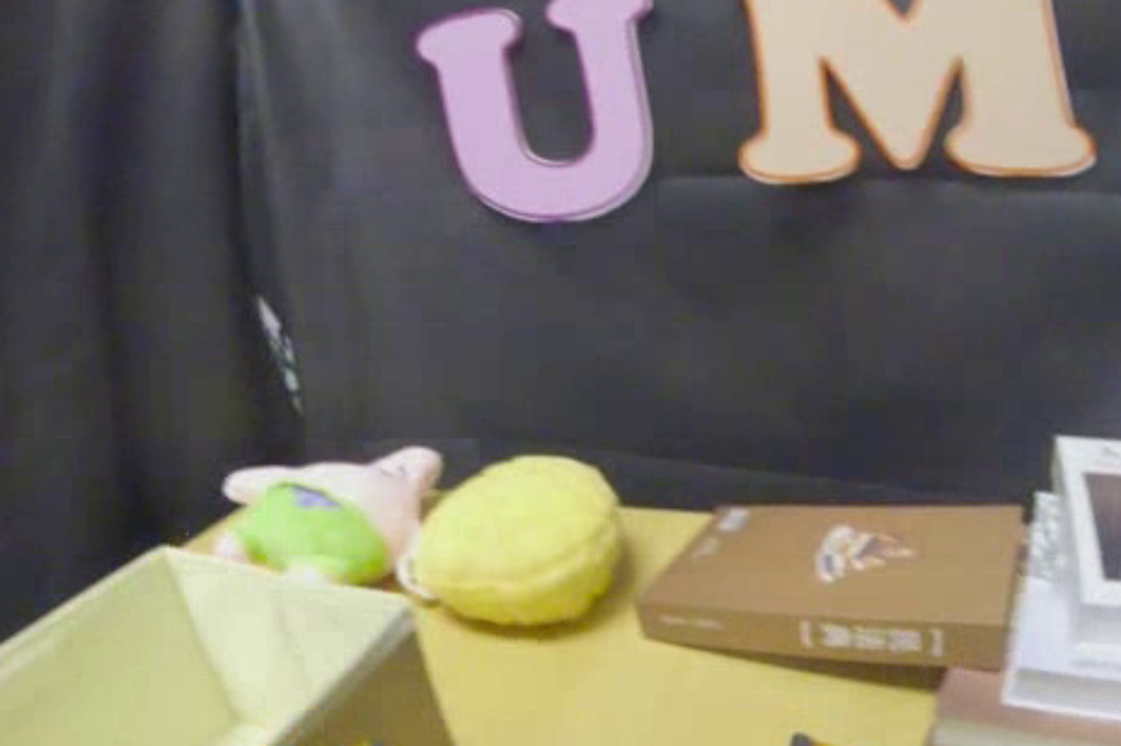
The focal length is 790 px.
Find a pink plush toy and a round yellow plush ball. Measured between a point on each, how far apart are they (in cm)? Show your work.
Pink plush toy: at (335, 512), depth: about 63.8 cm
Round yellow plush ball: at (516, 548), depth: about 56.0 cm
Difference across the image: about 16.2 cm
Depth difference = 63.8 - 56.0 = 7.8 cm
Total distance = sqrt(difference across the image^2 + depth difference^2) = sqrt(16.2^2 + 7.8^2) = 18.0 cm
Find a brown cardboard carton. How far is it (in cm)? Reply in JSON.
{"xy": [807, 580], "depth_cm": 52.0}
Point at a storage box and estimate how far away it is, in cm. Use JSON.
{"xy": [204, 669], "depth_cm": 45.0}
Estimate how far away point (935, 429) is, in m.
0.78
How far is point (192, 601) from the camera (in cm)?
43.0
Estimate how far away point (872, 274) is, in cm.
75.5
